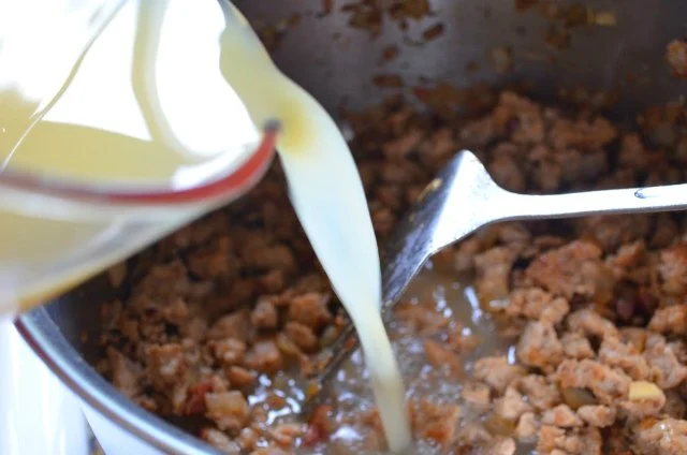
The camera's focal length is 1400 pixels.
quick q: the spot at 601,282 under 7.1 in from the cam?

no

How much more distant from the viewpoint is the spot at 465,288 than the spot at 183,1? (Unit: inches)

2.5

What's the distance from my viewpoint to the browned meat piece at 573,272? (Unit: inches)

15.8

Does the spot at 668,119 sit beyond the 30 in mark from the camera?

no

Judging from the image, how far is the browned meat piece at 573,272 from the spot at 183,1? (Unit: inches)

5.4

